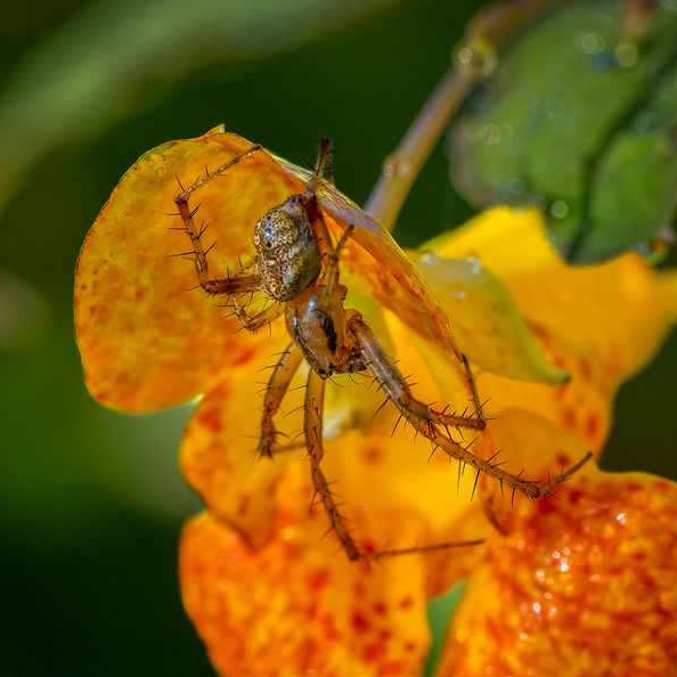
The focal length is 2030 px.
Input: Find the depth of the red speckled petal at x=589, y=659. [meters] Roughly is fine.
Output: approx. 0.06 m
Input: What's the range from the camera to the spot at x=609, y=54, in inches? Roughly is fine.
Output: approx. 3 in
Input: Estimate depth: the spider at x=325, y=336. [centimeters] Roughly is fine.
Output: approx. 6 cm
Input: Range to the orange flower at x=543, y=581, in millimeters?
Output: approx. 62 mm
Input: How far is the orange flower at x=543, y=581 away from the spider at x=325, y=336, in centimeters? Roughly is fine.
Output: approx. 1 cm
